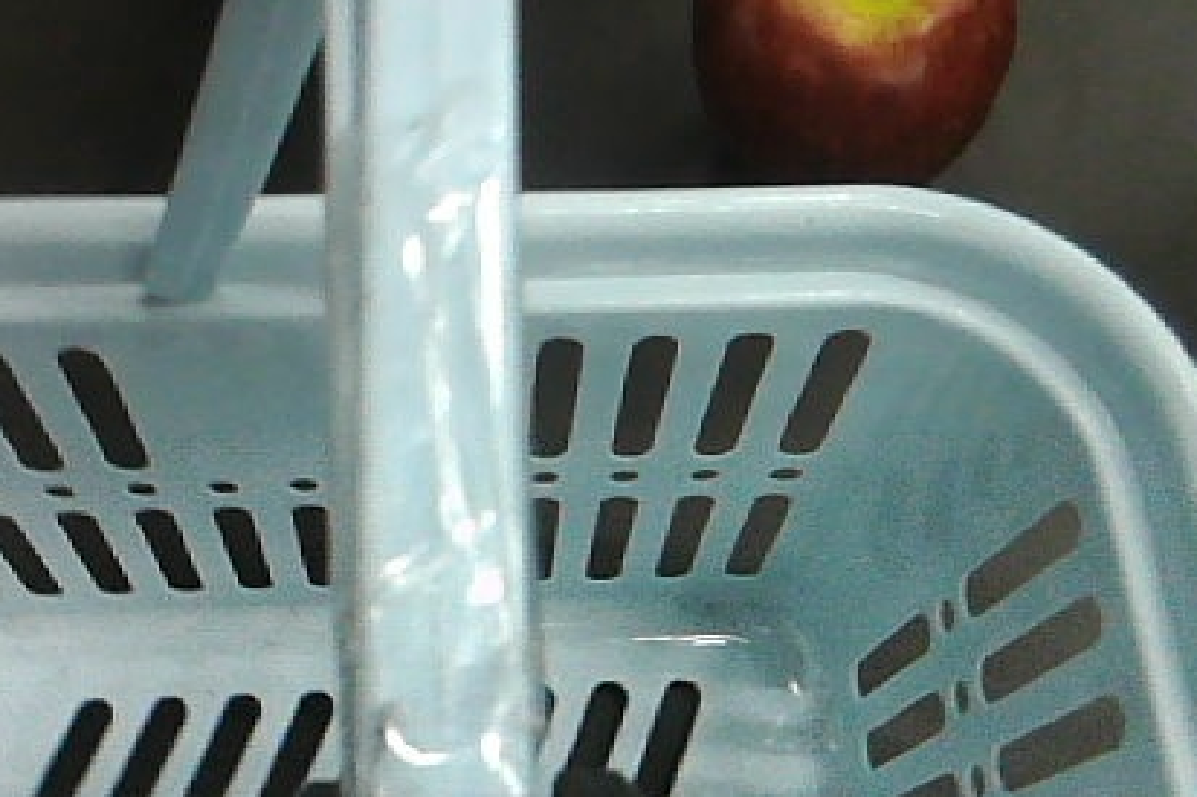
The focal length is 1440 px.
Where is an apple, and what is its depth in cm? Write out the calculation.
Location: (856, 4)
Opposite edges: (694, 31), (1015, 31)
Size in the image = 1015 − 694 = 321 px
Real size ≈ 7.3 cm
Depth = focal length × real size ÷ size in the image = 1440 × 7.3 ÷ 321 = 32.7 cm
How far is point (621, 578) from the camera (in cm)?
33.4
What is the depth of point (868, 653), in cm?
31.6
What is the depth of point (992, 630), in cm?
25.9
